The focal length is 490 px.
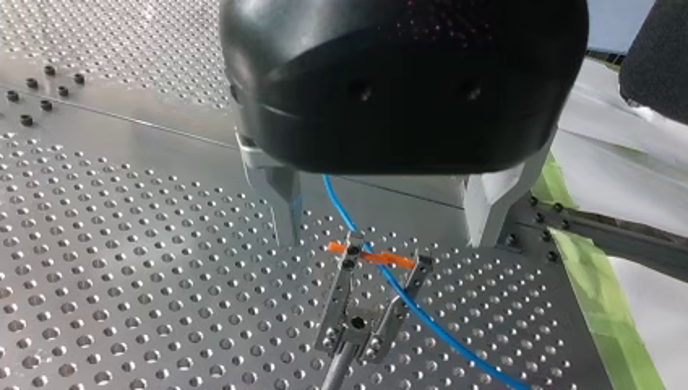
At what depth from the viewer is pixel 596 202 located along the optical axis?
0.587 metres

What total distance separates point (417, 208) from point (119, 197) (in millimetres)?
267

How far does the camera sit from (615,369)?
0.389 m

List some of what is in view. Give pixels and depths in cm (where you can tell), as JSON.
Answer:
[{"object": "fork clip", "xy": [357, 319], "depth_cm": 20.6}, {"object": "blue cable", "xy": [422, 314]}]

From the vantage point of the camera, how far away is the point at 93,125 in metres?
0.455

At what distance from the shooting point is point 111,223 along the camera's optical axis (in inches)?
14.64

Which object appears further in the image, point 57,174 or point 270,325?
point 57,174

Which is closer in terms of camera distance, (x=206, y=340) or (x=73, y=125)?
(x=206, y=340)

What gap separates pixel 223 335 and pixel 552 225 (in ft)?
1.202

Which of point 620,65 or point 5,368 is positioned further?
point 620,65

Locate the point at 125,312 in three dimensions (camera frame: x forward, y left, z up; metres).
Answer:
(0.318, 0.144, -0.066)

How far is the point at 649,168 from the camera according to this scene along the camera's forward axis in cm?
71.0

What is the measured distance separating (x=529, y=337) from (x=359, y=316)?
0.785ft

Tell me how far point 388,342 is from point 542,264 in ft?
1.025

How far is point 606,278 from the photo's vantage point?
1.536 feet

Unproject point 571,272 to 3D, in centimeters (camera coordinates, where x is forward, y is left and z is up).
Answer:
(46.9, -21.1, -5.8)

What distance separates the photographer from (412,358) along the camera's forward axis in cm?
34.8

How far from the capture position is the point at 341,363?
21.4 cm
